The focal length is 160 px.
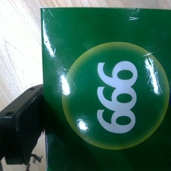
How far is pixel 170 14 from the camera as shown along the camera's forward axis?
2.72 inches

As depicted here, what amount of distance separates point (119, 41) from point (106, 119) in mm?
39

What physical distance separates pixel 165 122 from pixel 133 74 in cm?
3.1

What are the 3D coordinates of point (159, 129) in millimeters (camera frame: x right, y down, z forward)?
(39, 23, 78)

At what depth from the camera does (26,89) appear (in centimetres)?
15.7

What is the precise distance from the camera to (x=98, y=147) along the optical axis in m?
0.081

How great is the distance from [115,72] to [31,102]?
0.043 meters

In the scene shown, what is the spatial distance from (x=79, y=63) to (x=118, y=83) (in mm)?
21

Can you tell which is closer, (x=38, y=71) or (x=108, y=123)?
(x=108, y=123)

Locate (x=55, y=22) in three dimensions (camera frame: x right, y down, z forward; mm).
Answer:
(-14, -29, 73)

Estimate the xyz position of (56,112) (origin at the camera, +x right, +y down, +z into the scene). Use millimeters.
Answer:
(-15, 14, 82)

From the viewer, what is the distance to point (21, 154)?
70 millimetres

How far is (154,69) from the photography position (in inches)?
2.88

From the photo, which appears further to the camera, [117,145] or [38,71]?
[38,71]

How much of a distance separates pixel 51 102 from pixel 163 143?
6.3 cm

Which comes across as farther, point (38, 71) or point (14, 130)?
point (38, 71)

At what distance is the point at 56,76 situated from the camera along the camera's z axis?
0.078 meters

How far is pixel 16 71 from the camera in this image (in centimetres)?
15.5

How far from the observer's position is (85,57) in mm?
75

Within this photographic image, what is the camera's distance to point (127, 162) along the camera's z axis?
0.080m
